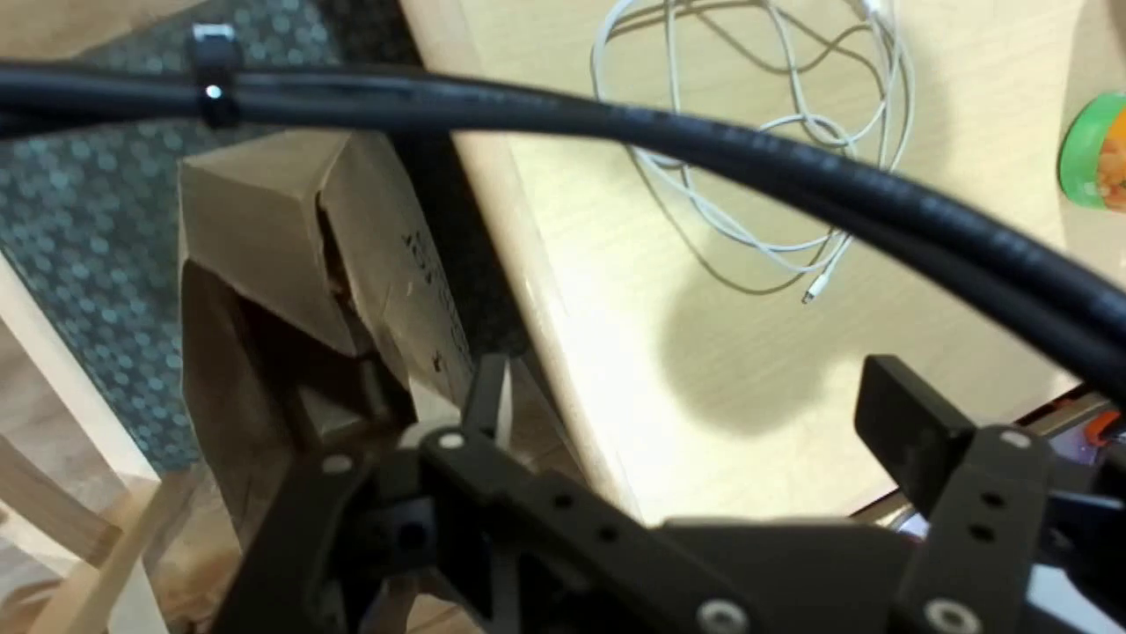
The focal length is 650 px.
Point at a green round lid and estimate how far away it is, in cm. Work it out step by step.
Location: (1093, 124)
Endpoints: (1077, 202), (1100, 96)
Span in pixels = √((1100 - 1077)² + (202 - 96)²) = 108 px
Actual span ≈ 7.8 cm
Depth = focal length × actual span / span in pixels = 650 × 7.8 / 108 = 46.9 cm
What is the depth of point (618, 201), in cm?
39.3
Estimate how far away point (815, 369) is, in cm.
48.7
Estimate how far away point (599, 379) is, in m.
0.43
